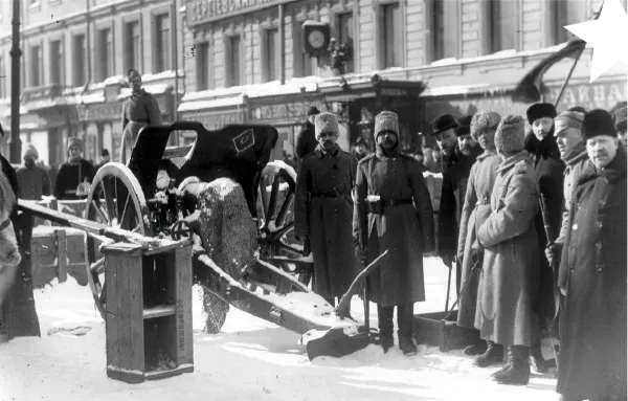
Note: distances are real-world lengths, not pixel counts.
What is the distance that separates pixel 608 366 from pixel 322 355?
1998 millimetres

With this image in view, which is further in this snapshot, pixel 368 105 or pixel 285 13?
pixel 285 13

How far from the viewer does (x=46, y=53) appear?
32.9 m

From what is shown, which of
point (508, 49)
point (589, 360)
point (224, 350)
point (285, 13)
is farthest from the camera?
point (285, 13)

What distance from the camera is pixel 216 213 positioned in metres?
7.33

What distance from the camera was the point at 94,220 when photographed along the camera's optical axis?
8359 millimetres

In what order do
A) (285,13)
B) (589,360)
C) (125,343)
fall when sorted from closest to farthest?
(589,360), (125,343), (285,13)

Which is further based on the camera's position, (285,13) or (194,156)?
(285,13)

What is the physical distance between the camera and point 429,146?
742 inches

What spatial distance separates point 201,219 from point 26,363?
1.64m

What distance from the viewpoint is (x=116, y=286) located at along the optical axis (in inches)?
231

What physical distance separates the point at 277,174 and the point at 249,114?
52.8 feet

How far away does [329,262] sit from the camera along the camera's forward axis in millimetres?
7531

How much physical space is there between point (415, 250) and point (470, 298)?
68 centimetres

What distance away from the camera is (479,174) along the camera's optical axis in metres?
6.27

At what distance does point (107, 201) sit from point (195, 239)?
3.41 feet

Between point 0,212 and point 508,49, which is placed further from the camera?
point 508,49

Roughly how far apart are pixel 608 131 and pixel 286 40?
19195 millimetres

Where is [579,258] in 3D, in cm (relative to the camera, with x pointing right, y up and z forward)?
(131, -28, 480)

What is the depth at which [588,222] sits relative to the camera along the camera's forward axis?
4754mm

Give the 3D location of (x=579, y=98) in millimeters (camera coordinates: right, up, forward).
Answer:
(4155, 1590, 15258)

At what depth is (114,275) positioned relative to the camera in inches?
231

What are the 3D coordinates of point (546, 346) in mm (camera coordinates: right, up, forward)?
(1506, -941, 6301)
